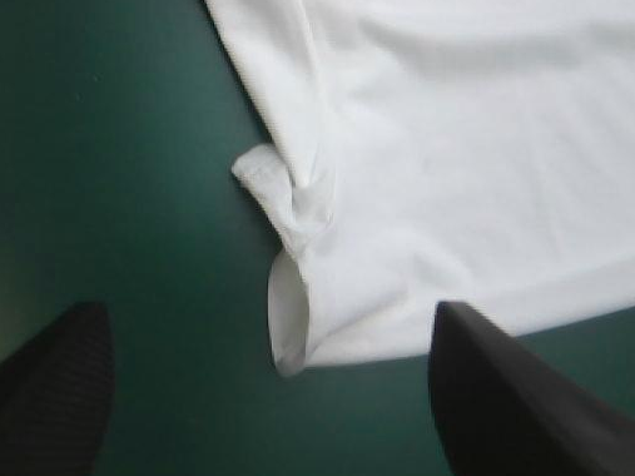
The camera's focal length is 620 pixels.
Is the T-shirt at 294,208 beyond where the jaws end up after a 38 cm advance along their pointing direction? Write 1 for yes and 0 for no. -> 0
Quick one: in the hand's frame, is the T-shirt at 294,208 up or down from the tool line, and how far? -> 4.6 cm down
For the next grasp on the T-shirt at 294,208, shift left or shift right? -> right
